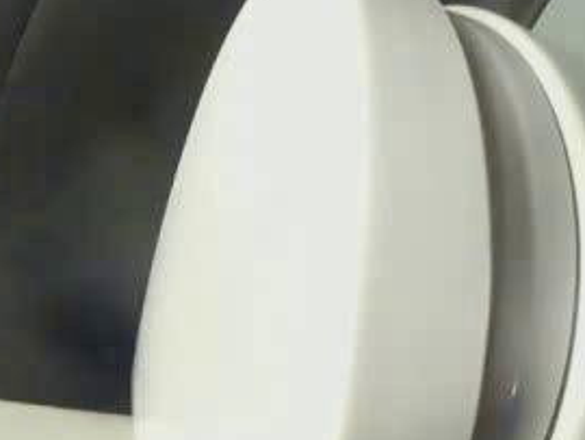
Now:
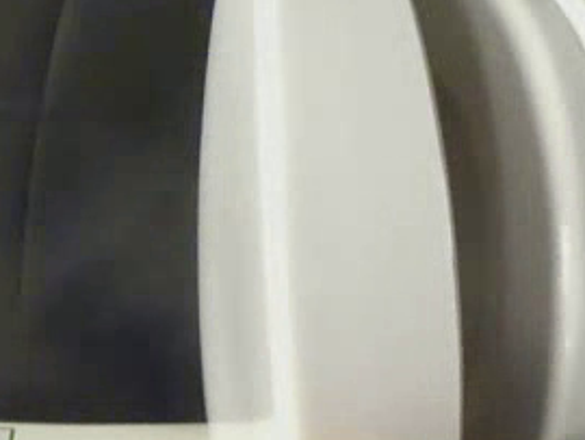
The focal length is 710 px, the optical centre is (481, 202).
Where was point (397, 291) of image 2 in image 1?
[377, 336]
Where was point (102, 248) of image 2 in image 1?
[37, 228]
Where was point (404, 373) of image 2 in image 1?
[372, 406]
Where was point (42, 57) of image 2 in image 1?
[15, 31]
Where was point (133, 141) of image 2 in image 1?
[86, 128]
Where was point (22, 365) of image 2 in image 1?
out of view
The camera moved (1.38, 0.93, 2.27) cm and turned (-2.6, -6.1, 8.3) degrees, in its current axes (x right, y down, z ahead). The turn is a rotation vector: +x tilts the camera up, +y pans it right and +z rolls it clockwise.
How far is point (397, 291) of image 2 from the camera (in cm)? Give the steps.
In image 1: (377, 336)
Lens distortion: too large to triangulate
Depth ≈ 13.1 cm
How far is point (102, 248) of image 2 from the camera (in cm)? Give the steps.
In image 1: (37, 228)
Lens distortion: too large to triangulate
Depth ≈ 86.9 cm
